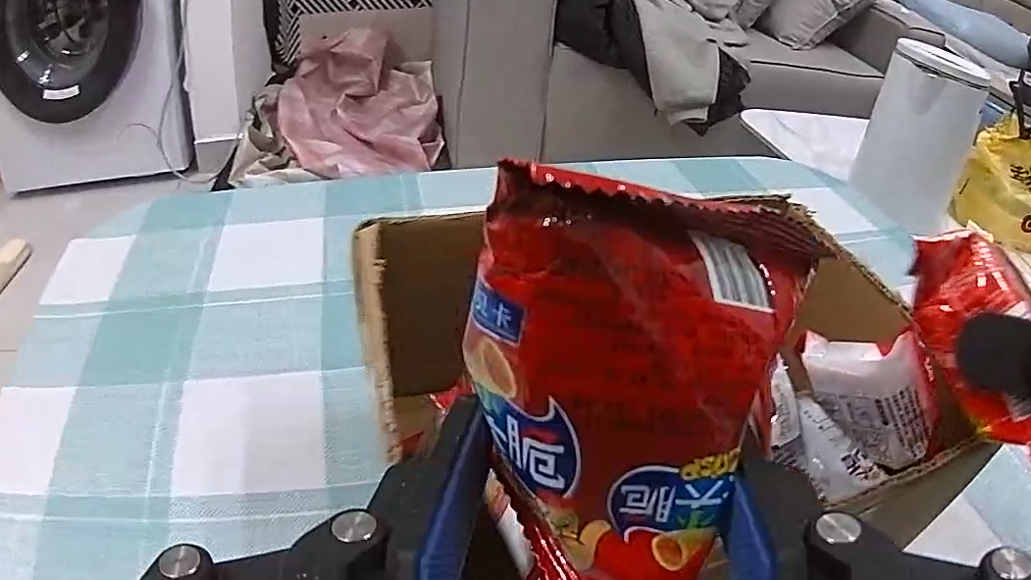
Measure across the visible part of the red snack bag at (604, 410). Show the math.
Actual size ≈ 4.8 cm
Endpoints: (464, 356), (737, 461)
Size in pixels = √((737 - 464)² + (461 - 356)²) = 292 px
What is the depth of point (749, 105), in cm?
143.1
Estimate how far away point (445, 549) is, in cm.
8.0
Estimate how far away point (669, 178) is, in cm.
52.3
